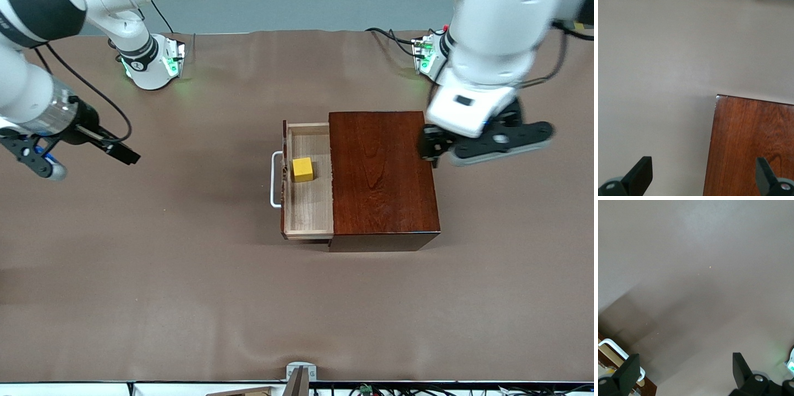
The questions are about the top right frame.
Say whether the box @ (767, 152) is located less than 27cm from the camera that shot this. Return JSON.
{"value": false}

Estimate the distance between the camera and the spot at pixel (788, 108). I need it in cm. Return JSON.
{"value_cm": 36.7}

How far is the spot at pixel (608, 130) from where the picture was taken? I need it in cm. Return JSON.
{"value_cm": 76.2}

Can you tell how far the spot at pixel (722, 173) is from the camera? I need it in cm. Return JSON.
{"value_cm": 41.1}

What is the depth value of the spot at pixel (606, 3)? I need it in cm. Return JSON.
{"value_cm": 77.0}

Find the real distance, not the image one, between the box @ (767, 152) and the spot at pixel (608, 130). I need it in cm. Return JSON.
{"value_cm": 64.4}

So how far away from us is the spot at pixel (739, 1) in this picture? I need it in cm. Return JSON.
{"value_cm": 60.7}

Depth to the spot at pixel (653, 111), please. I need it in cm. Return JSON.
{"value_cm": 70.4}

